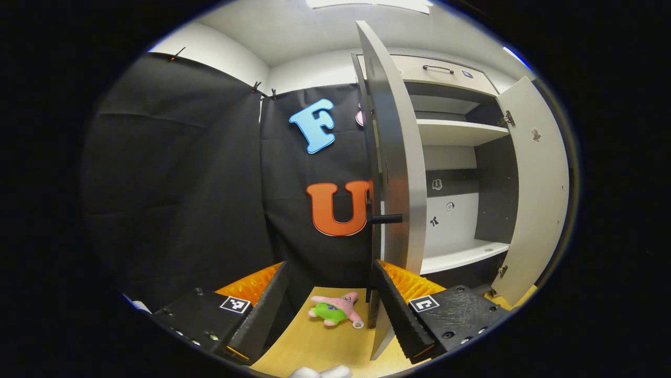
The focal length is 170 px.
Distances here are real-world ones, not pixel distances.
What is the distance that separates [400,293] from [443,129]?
0.426 metres

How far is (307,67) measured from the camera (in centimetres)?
105.4

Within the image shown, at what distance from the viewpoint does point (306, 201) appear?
0.814m

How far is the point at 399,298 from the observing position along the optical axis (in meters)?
0.075

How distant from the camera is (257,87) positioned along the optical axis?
78.2 centimetres

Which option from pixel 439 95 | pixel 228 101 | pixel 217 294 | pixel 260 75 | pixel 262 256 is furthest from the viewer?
pixel 260 75

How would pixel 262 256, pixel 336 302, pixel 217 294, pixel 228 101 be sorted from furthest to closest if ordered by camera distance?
pixel 262 256 → pixel 228 101 → pixel 336 302 → pixel 217 294

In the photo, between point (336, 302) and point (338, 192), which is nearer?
point (336, 302)

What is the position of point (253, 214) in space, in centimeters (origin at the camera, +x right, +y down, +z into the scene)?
(-41.0, 13.5, 78.8)

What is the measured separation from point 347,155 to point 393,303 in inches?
29.98

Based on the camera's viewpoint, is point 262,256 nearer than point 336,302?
No

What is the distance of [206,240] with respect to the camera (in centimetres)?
51.8

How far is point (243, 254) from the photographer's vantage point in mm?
685

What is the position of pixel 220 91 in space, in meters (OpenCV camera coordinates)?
(-0.557, -0.562, 0.541)

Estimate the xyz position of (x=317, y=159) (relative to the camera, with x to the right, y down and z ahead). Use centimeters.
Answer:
(-7.7, -17.9, 80.8)

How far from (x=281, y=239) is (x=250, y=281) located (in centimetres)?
79.8

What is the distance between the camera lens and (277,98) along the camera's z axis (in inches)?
32.79

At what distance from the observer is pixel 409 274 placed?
0.342 ft

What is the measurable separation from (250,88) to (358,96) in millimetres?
637

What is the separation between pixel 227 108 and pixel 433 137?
0.894 metres

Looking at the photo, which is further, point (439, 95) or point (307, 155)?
point (307, 155)

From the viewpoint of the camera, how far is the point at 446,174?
0.522 m

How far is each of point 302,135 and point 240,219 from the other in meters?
0.571
